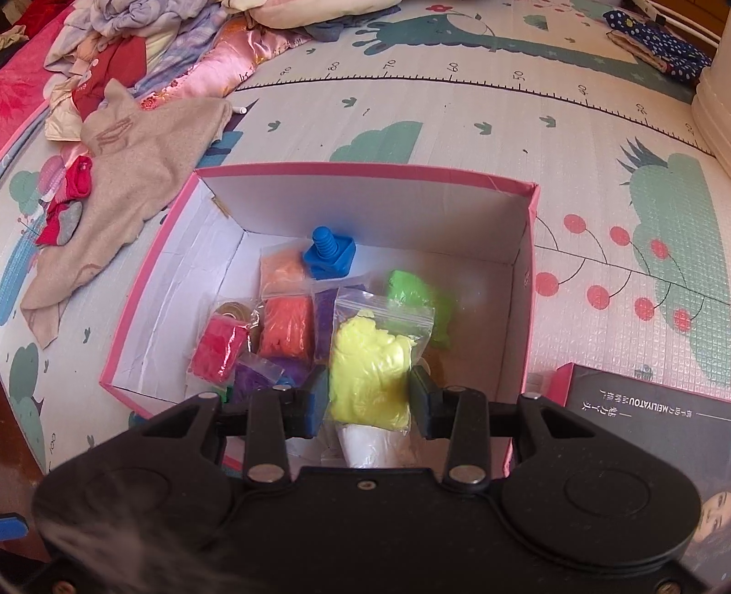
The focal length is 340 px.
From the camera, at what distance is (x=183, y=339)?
11.35 inches

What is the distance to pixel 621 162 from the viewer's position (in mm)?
294

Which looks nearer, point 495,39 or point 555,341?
point 555,341

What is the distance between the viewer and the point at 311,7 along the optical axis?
45.0 centimetres

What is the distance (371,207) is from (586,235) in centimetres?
20.7

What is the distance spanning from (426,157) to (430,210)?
0.466 feet

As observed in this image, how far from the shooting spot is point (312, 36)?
54.5 centimetres

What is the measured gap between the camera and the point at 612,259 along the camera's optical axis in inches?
10.12

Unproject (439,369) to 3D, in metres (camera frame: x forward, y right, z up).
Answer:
(0.245, 0.053, -0.055)

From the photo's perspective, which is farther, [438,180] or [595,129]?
[595,129]

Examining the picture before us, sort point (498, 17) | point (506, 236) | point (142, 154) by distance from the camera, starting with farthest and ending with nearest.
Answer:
1. point (498, 17)
2. point (142, 154)
3. point (506, 236)

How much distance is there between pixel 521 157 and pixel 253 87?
1.580 feet

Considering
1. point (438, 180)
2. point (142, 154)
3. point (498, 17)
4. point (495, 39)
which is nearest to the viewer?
point (438, 180)

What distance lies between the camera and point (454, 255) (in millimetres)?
287

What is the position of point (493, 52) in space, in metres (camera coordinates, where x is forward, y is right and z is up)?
(0.420, 0.204, 0.397)

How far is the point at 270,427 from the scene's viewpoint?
74 mm

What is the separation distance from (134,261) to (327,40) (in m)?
0.537

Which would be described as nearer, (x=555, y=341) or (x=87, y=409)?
(x=555, y=341)

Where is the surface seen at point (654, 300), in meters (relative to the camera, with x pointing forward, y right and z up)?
(0.232, 0.265, -0.004)

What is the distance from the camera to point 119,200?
0.386 metres

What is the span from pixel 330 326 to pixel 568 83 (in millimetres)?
477

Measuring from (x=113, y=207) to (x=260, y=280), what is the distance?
0.997 feet

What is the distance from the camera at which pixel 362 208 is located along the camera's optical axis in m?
0.258
